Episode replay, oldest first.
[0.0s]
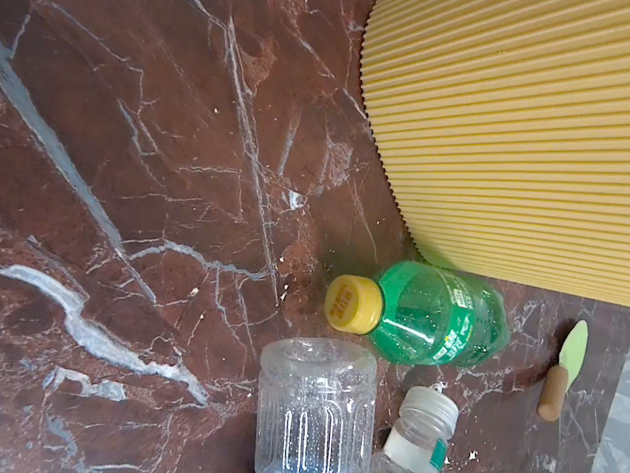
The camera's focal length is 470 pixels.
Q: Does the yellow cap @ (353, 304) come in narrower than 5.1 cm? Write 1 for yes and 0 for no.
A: 1
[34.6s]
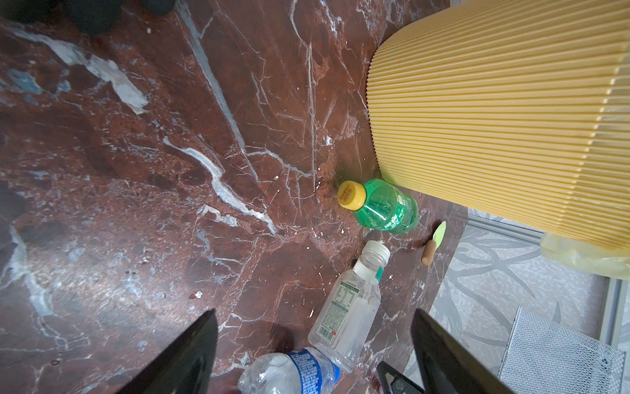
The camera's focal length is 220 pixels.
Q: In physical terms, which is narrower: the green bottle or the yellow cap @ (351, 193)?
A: The yellow cap
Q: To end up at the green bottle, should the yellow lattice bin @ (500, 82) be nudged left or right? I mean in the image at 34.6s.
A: Left
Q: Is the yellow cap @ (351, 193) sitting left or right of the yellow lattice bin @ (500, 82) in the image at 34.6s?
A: Left
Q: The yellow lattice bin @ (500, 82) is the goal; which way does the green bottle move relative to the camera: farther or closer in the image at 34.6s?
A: Closer
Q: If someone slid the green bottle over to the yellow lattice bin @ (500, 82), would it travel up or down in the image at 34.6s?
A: Up
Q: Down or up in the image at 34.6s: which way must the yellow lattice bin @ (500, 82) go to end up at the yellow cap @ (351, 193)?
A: Down
